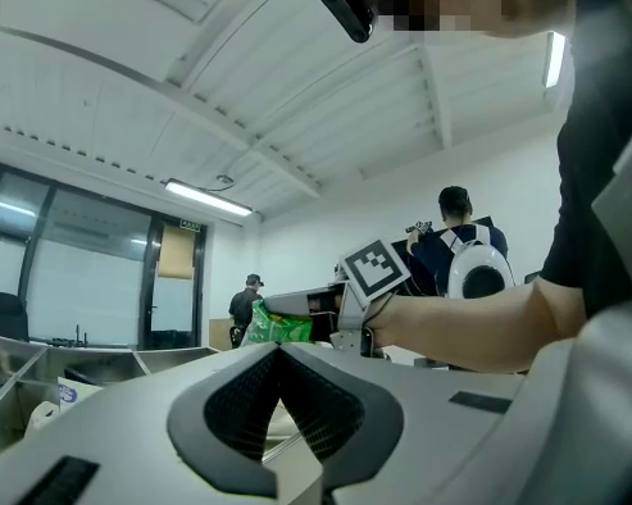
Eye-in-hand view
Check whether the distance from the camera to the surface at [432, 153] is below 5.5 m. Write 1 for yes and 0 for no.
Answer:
1
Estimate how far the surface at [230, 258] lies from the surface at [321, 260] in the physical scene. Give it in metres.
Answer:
1.65
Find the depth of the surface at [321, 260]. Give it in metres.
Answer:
2.90
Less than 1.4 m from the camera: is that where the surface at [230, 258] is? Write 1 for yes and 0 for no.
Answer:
0
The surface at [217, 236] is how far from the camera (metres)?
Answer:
3.11
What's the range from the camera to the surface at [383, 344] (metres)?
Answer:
0.24
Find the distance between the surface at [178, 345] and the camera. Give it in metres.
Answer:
2.46
